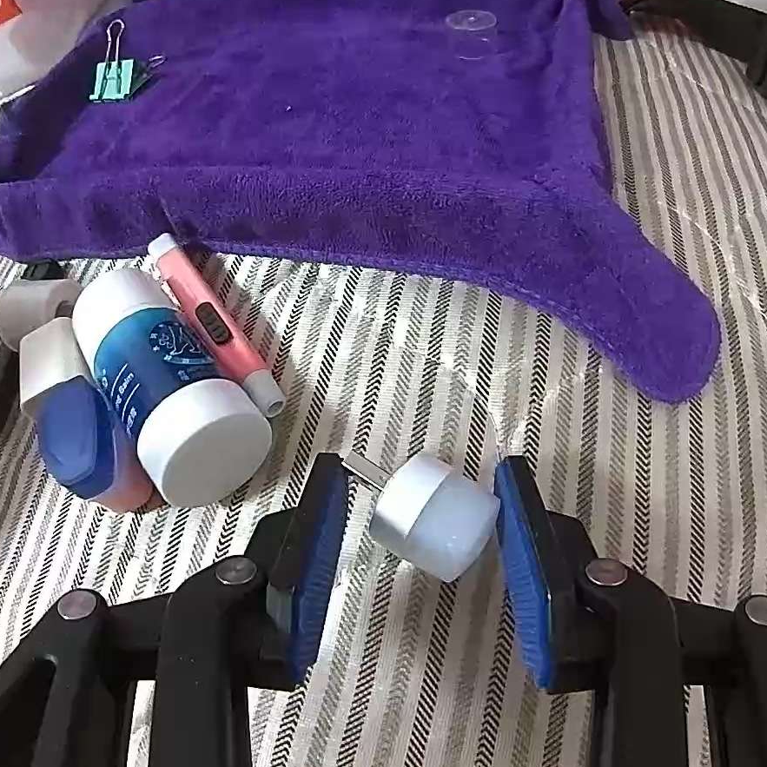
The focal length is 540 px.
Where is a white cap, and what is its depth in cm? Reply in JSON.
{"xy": [433, 518], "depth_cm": 10.5}
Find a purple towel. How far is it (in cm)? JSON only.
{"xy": [312, 118], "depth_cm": 23.1}
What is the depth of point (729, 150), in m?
0.203
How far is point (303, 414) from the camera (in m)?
0.155
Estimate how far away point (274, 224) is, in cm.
17.0
